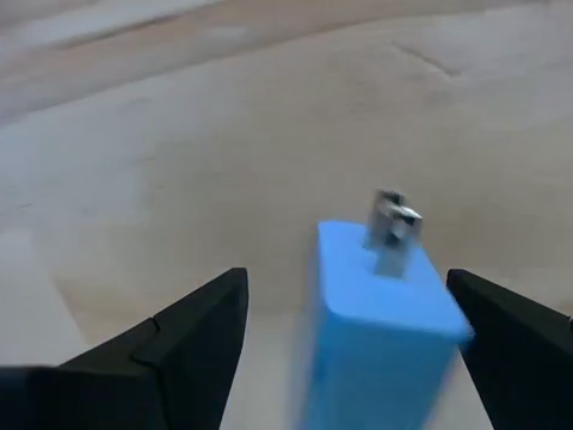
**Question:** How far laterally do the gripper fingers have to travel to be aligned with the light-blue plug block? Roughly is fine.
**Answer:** right 7 millimeters

